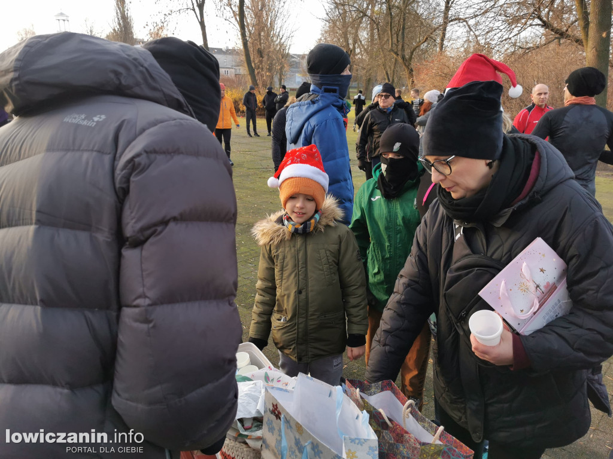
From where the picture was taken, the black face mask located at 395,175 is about 247 centimetres away.
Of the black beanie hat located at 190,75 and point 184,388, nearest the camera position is point 184,388.
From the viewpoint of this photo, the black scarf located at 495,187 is 163 centimetres away.
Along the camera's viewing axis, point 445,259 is 179 centimetres out.
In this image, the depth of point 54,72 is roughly 130 centimetres.
